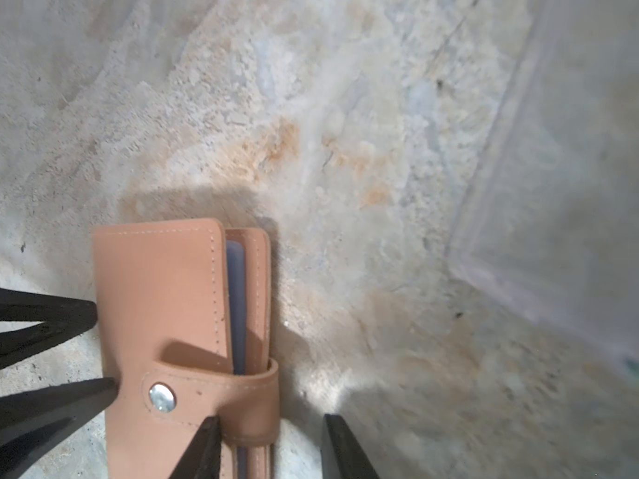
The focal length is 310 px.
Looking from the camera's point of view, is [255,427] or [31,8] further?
[31,8]

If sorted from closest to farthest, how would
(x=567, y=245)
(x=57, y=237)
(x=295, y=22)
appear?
(x=567, y=245), (x=295, y=22), (x=57, y=237)

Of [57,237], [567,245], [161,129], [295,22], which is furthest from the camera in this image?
[57,237]

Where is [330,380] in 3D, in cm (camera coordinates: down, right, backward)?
(4.2, 0.3, -9.8)

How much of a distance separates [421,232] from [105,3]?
0.164m

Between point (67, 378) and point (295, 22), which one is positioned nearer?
point (295, 22)

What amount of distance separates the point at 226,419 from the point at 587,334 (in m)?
0.093

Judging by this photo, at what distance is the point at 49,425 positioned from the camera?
9.9cm

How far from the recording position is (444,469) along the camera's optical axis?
3.41 inches

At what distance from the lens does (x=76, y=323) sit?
0.130 meters

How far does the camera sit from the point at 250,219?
0.107 metres

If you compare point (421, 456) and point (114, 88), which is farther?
point (114, 88)

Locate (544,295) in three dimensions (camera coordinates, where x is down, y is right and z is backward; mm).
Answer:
(12, 50, -79)

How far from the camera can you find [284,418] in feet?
0.340

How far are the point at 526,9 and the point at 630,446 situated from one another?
90 mm

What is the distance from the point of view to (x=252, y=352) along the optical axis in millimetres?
99

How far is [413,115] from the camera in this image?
0.089 meters

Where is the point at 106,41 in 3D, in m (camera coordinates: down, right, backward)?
(-0.084, -0.098, -0.133)

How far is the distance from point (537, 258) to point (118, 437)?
159 mm

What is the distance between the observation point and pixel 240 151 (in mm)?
108

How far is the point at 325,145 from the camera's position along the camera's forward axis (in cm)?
9.7

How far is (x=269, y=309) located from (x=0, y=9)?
243mm
